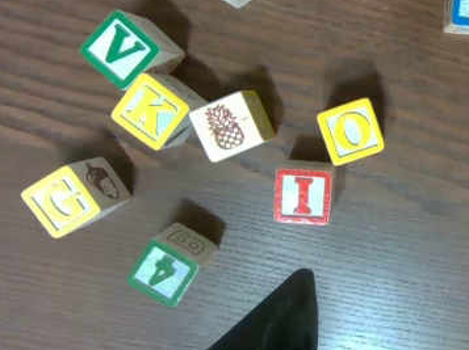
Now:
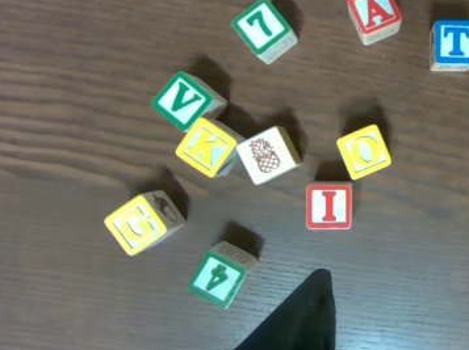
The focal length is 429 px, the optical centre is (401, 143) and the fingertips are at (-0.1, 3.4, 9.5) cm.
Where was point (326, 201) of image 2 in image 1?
[300, 190]
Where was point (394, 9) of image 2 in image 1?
out of view
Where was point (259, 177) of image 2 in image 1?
[217, 154]
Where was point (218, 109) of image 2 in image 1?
[171, 62]
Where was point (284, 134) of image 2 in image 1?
[253, 100]
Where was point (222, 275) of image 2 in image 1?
[169, 269]
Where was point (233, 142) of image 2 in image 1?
[185, 107]
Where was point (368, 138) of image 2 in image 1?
[357, 115]
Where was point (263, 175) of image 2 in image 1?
[222, 151]
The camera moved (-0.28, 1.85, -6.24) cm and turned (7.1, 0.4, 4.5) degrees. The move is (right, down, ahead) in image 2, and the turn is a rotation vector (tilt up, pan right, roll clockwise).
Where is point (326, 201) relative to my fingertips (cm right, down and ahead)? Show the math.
Same point in image 1: (300, 190)
Lens distortion: small
With the camera's turn undone = (300, 190) rotated by (-7.1, -0.4, -4.5) degrees = (301, 253)
Disparity in y = 253 − 201 = 52 px
Pixels from centre = 253 − 143 = 110 px
Depth = (focal length × move down − pixels from centre × move ahead) ÷ disparity = (429 × 1.85 − 110 × (-6.24)) ÷ 52 = (793.65 − (-686.4)) ÷ 52 = 1480.05 ÷ 52 = 28.5 cm
Right of the camera = (x − centre x) × depth ÷ focal length = (326 − 401) × 28.5 ÷ 429 = -5.0 cm
Down from the camera = (y − centre y) × depth ÷ focal length = (201 − 143) × 28.5 ÷ 429 = 3.9 cm
Offset = (right, down, depth) − fingertips = (-5.0, 3.9, 28.5) − (-0.1, 3.4, 9.5) = (-4.9, 0.5, 19.0) cm
Is that point where the fingertips would close? no
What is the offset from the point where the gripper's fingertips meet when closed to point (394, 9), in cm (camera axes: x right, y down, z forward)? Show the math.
Same point in image 1: out of view, so can't triangulate
Estimated depth ≈ 29.2 cm
Right of the camera = (x − centre x) × depth ÷ focal length = (394 − 401) × 29.2 ÷ 429 = -0.5 cm
Down from the camera = (y − centre y) × depth ÷ focal length = (9 − 143) × 29.2 ÷ 429 = -9.1 cm
Offset = (right, down, depth) − fingertips = (-0.5, -9.1, 29.2) − (-0.1, 3.4, 9.5) = (-0.4, -12.5, 19.7) cm
Is that point where the fingertips would close? no
